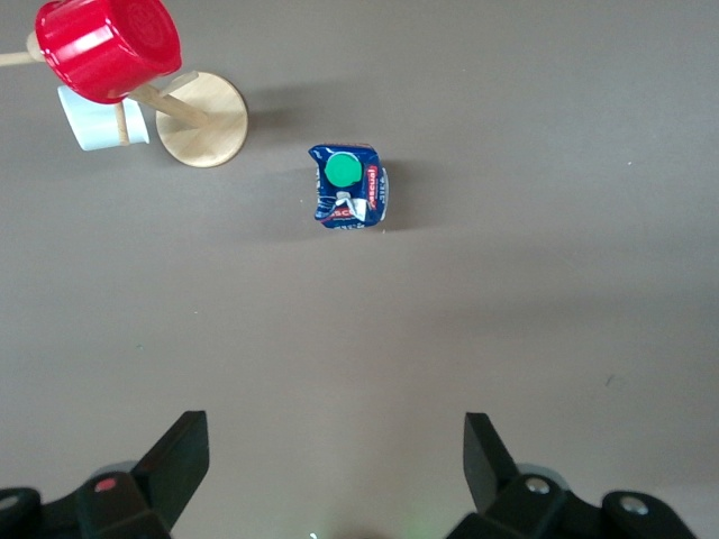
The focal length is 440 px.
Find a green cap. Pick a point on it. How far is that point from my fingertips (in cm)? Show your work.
Where the fingertips would meet: pixel (335, 438), depth ≈ 16.4 cm
Green cap: pixel (343, 168), depth ≈ 41.1 cm
Ahead = object depth − fingertip depth = 41.1 − 16.4 = 24.7 cm
Right of the fingertips ≈ -0.8 cm
Down from the fingertips ≈ -16.2 cm
Distance = √(ahead² + right² + down²) = √(24.7² + (-0.8)² + (-16.2)²) = 29.5 cm
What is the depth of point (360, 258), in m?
0.617
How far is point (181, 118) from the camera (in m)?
0.527
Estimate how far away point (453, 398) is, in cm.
64.4
